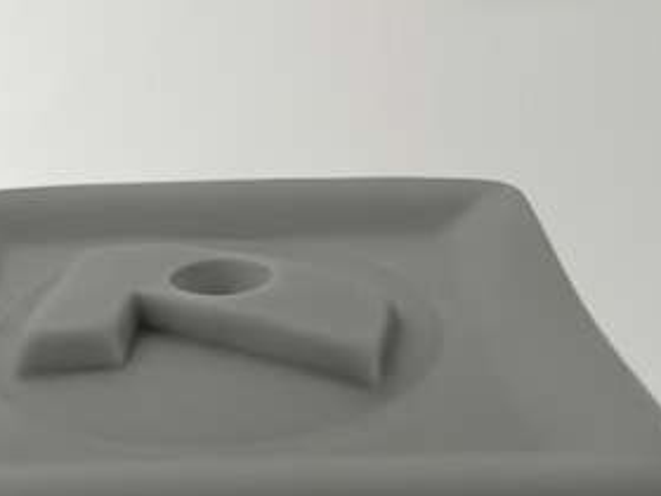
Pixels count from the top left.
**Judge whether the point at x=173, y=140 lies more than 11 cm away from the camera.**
Yes

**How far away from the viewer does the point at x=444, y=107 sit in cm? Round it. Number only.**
24

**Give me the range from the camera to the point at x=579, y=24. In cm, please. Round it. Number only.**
24

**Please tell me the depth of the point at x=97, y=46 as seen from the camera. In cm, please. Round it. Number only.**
24

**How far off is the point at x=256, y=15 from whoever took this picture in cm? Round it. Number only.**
24

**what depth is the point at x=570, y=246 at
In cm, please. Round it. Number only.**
26

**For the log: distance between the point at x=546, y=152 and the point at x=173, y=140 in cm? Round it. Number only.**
8

